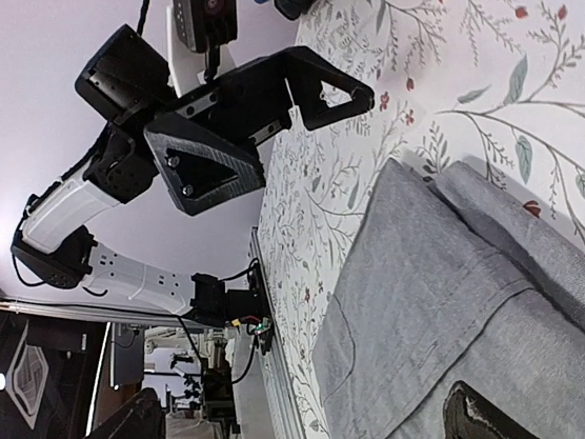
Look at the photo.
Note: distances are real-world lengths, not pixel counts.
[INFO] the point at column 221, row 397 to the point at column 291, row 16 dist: 389.5 centimeters.
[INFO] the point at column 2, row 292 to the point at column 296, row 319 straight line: 88.1 centimeters.
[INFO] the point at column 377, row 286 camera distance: 22.3 centimeters.
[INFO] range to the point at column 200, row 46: 20.2 centimeters.
